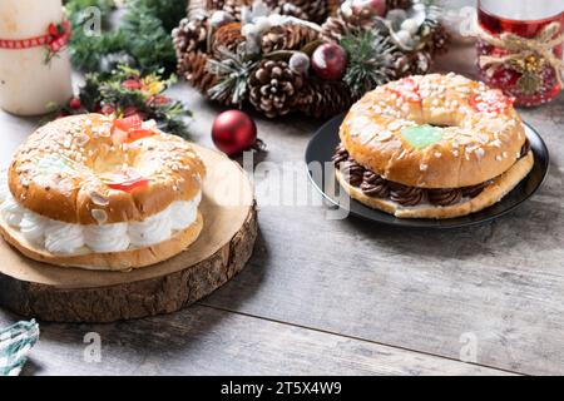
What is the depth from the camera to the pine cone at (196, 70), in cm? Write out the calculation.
Edges: (183, 56), (215, 83)
Real span parallel to the image plane ≈ 10.5 cm
Span in the image = √((215 - 183)² + (83 - 56)²) = 42 px
Focal length ≈ 900 px
Distance from the camera = focal length · real span / span in the image = 900 · 10.5 / 42 = 225.0 cm
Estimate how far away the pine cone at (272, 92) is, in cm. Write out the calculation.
Edges: (273, 60), (273, 118)
Real span parallel to the image plane ≈ 13.8 cm
Span in the image = 118 - 60 = 58 px
Distance from the camera = focal length · real span / span in the image = 900 · 13.8 / 58 = 214.1 cm
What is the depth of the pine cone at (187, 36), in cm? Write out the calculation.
Edges: (183, 18), (183, 57)
Real span parallel to the image plane ≈ 9.9 cm
Span in the image = 57 - 18 = 39 px
Distance from the camera = focal length · real span / span in the image = 900 · 9.9 / 39 = 228.5 cm
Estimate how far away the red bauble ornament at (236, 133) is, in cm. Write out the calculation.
Edges: (232, 109), (232, 157)
Real span parallel to the image plane ≈ 10.8 cm
Span in the image = 157 - 109 = 48 px
Distance from the camera = focal length · real span / span in the image = 900 · 10.8 / 48 = 202.5 cm
